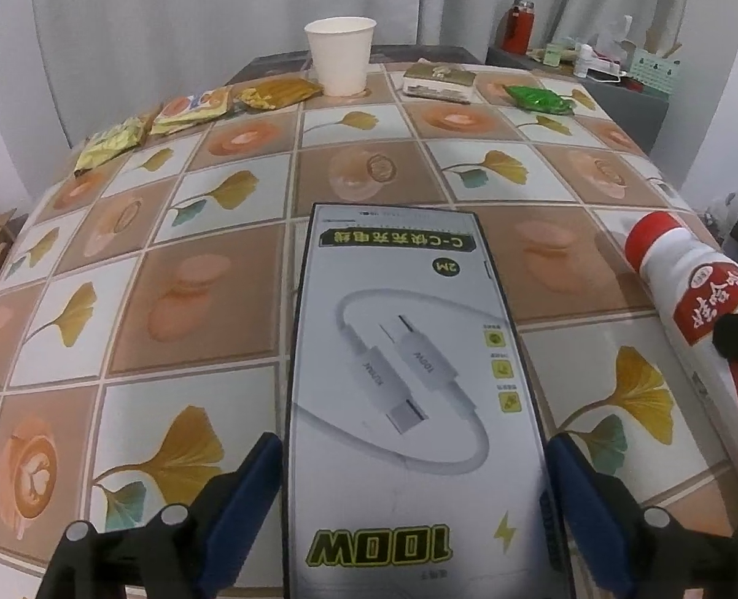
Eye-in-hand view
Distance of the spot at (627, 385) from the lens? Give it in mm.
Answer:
141
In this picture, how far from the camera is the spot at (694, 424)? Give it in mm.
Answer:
123
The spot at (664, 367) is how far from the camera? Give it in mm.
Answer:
145
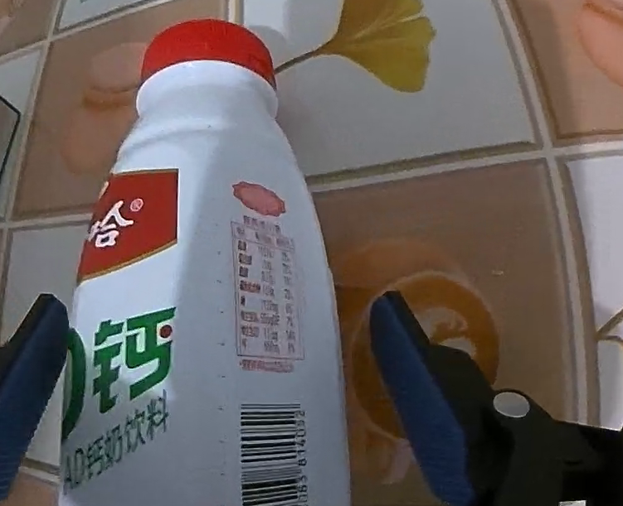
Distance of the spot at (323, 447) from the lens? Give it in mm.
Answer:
90
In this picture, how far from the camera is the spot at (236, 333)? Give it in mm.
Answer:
87
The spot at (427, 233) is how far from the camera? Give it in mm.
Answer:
140
